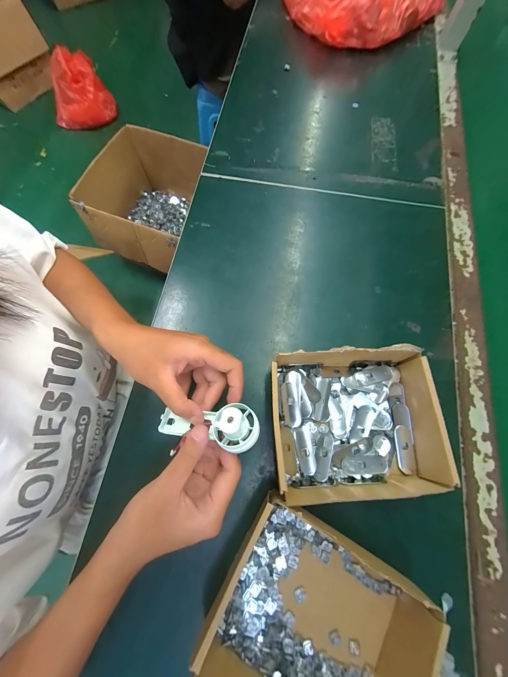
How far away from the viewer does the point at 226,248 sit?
1.205 ft

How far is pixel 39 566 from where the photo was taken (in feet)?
0.783

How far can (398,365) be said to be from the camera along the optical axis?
301mm

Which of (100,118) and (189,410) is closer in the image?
(189,410)

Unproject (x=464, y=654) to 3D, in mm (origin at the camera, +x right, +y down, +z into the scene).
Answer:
(198, 298, 231)

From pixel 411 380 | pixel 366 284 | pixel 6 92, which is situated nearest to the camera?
pixel 411 380

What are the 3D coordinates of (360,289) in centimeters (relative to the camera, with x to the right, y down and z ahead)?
(15.1, -6.9, 34.9)

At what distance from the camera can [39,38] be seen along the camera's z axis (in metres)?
1.321

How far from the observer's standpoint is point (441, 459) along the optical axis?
24.1 cm

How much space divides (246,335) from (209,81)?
0.985 metres

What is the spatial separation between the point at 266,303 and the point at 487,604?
0.388 meters

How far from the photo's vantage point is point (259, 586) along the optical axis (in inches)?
9.49

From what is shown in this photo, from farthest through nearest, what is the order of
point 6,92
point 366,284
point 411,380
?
point 6,92 → point 366,284 → point 411,380

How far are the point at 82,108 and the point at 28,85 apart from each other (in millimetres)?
338

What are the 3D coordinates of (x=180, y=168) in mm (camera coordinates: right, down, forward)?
(-326, -755, 1088)

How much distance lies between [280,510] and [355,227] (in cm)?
39.1

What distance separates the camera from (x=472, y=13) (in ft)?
1.429

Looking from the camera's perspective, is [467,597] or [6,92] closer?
[467,597]

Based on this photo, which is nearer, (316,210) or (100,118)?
(316,210)

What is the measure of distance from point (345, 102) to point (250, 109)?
0.183 metres

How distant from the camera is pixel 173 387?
222 mm

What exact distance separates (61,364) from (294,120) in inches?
20.89

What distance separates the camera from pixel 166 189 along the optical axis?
3.966 feet
